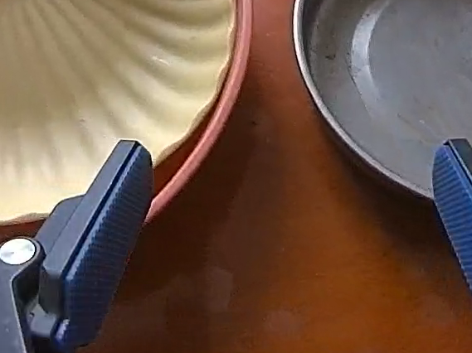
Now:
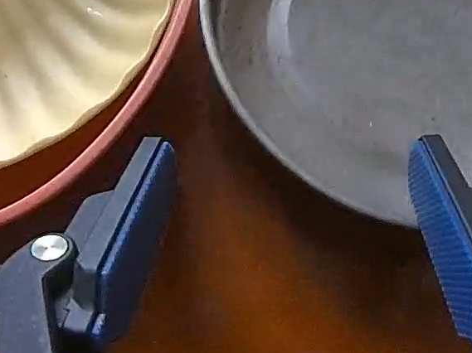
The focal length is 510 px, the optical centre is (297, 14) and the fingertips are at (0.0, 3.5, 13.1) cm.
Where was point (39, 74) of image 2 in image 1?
[114, 119]
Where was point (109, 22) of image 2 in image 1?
[175, 69]
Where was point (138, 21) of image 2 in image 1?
[202, 67]
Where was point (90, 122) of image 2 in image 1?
[168, 159]
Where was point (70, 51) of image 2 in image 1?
[142, 97]
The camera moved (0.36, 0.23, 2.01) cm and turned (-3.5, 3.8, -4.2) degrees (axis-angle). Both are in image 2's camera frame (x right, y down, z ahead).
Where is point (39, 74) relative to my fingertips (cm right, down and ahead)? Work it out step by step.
Same point in image 1: (114, 119)
Lens distortion: too large to triangulate
Depth by eye ≈ 13.8 cm
Right of the camera ≈ -7.7 cm
Down from the camera ≈ 1.8 cm
From the fingertips = (right, down, depth) - fingertips = (-7.7, 1.8, 13.8) - (0.0, 3.5, 13.1) = (-7.7, -1.7, 0.7) cm
If I closed now, would that point be between the fingertips? no
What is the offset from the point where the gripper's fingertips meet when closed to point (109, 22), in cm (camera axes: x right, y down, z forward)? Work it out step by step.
Same point in image 1: (175, 69)
Lens distortion: too large to triangulate
Depth by eye ≈ 14.9 cm
Right of the camera ≈ -5.8 cm
Down from the camera ≈ 0.2 cm
From the fingertips = (right, down, depth) - fingertips = (-5.8, 0.2, 14.9) - (0.0, 3.5, 13.1) = (-5.8, -3.3, 1.8) cm
If I closed now, would that point be between the fingertips? no
